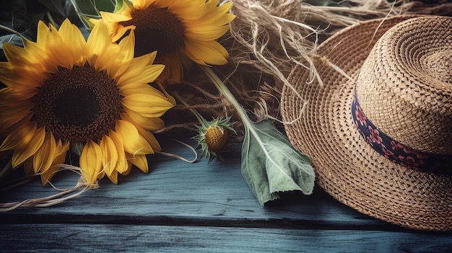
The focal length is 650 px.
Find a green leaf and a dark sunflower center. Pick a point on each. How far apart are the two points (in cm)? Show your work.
Green leaf: pixel (267, 155), depth ≈ 83.1 cm
Dark sunflower center: pixel (78, 104), depth ≈ 83.7 cm
Gap across the image ≈ 25.3 cm
Depth gap = 83.7 - 83.1 = 0.6 cm
Straight-line distance = √(gap across the image² + depth gap²) = √(25.3² + 0.6²) = 25.3 cm
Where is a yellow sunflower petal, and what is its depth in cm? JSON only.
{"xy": [147, 104], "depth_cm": 83.4}
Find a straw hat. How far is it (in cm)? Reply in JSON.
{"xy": [380, 120], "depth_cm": 80.7}
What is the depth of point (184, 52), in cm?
89.9
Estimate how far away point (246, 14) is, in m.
0.936
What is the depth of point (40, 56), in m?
0.789
